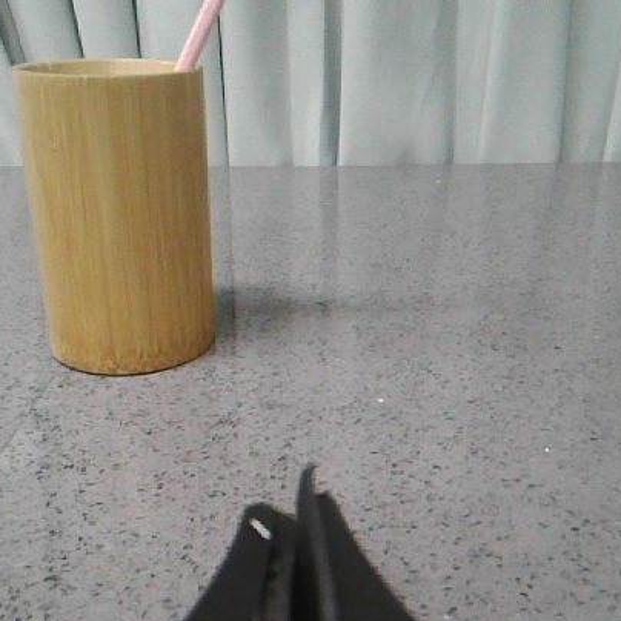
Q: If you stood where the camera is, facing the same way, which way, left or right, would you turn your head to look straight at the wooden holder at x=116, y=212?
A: left
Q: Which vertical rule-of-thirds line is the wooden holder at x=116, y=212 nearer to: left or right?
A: left
